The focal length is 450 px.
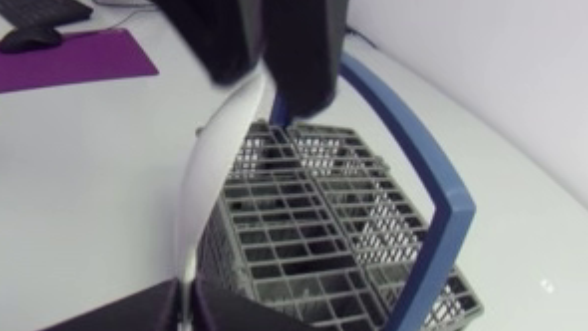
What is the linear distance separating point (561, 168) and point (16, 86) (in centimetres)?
92.7

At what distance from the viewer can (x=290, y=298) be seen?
0.25m

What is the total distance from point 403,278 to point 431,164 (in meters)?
0.10

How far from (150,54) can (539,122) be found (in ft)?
2.38

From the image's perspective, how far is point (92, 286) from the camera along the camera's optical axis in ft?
1.15

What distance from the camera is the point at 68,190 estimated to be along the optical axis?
1.450ft

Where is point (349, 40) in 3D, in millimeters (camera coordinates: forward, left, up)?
(1083, -145, 302)

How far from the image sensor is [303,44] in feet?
0.41

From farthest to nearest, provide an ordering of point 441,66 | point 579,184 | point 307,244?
point 441,66 > point 579,184 > point 307,244

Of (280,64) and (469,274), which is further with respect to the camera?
(469,274)

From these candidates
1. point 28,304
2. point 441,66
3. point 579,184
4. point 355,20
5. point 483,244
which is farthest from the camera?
point 355,20

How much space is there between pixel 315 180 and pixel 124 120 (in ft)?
1.16

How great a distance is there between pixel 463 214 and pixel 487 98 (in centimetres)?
73.4

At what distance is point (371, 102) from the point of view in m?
0.24

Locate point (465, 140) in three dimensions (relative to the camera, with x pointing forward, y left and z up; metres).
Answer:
(0.749, -0.300, 0.043)

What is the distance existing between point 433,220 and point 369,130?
0.51m

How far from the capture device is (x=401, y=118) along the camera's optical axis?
225 millimetres

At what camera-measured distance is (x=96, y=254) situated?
381mm

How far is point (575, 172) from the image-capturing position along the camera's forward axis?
69.0 cm

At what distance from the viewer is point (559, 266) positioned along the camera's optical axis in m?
0.52

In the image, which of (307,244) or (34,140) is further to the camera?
(34,140)

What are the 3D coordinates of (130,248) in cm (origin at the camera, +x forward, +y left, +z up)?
(39.9, 15.1, -7.8)

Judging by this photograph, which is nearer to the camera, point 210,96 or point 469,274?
point 469,274
